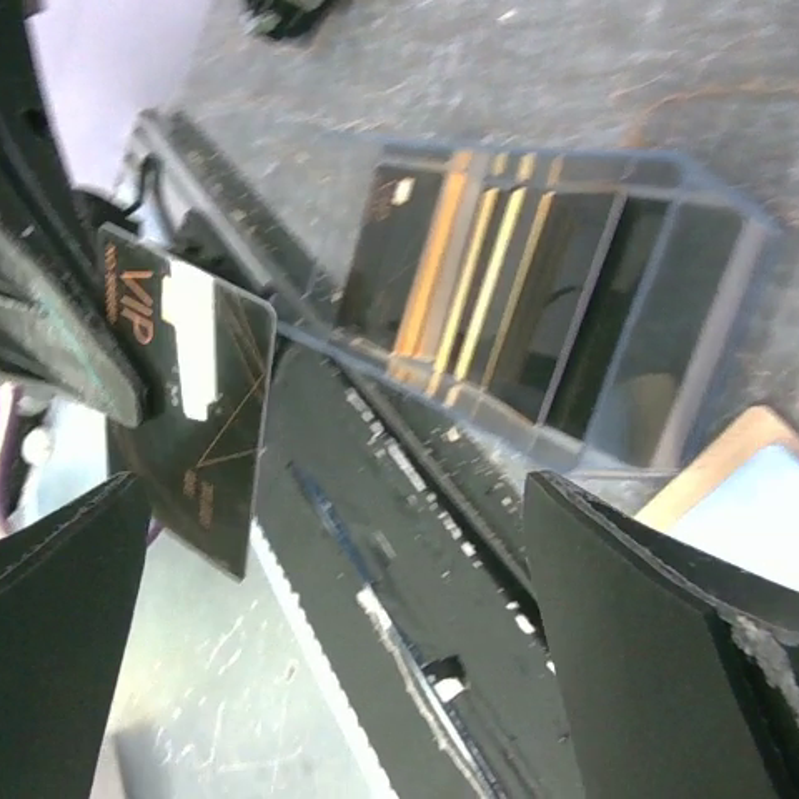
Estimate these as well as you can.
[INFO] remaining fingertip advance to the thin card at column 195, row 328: 3 centimetres
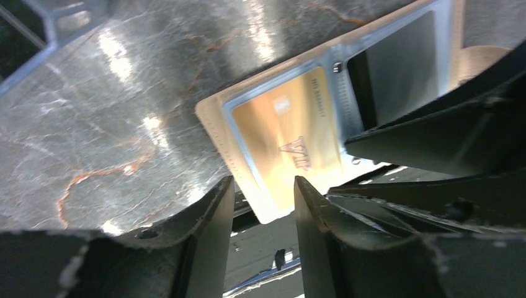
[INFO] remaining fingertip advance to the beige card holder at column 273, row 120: 3 centimetres
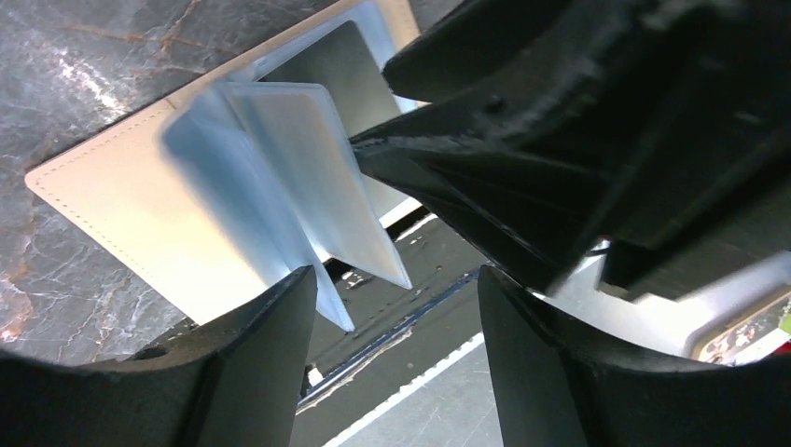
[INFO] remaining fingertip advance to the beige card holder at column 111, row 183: 3 centimetres
